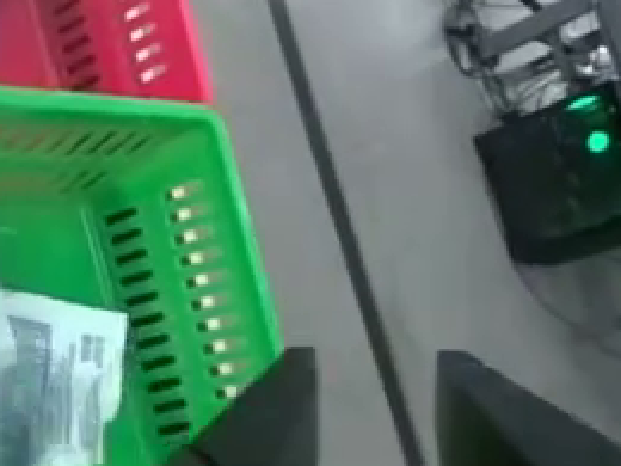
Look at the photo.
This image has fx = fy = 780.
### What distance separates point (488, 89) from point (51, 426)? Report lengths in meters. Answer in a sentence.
A straight line from point (488, 89) to point (51, 426) would be 2.81 meters long.

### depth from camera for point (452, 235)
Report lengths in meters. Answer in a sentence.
The distance from the camera to point (452, 235) is 2.31 meters.

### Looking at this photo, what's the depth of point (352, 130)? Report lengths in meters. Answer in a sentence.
The picture puts point (352, 130) at a depth of 2.07 meters.

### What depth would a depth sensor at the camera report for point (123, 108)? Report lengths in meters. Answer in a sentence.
Relative to the camera, point (123, 108) sits at a depth of 0.21 meters.

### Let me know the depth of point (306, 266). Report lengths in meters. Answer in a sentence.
The distance from the camera to point (306, 266) is 1.73 meters.

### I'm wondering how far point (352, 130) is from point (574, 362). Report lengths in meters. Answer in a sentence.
In the real scene, point (574, 362) and point (352, 130) are separated by 1.26 meters, point to point.

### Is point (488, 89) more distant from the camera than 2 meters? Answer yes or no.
Yes

